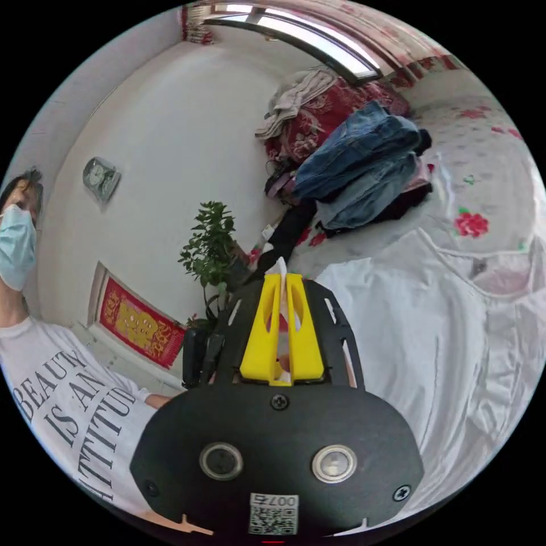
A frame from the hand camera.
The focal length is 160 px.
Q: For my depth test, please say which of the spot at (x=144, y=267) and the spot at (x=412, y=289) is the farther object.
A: The spot at (x=144, y=267).
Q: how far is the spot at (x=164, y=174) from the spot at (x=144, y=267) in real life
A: 102.3 centimeters.
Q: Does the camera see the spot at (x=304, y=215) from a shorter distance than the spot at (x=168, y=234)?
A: Yes.
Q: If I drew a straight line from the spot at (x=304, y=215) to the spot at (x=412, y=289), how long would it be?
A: 82.8 centimeters.
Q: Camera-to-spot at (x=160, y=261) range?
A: 150.3 centimeters.
